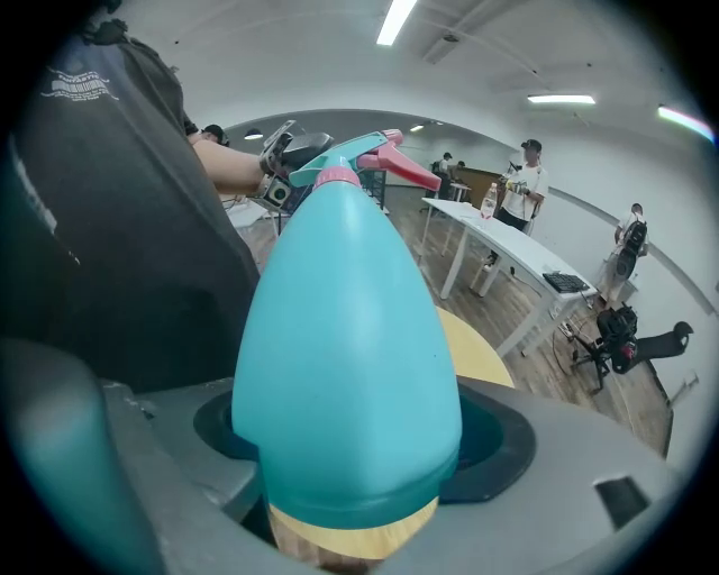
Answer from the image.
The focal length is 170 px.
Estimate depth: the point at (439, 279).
206.1 cm.

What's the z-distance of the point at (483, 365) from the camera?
38.6 cm.

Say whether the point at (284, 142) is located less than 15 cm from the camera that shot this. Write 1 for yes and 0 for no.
0

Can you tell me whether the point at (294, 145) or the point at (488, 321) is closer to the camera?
The point at (294, 145).

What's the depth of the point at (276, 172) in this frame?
23.8 cm.

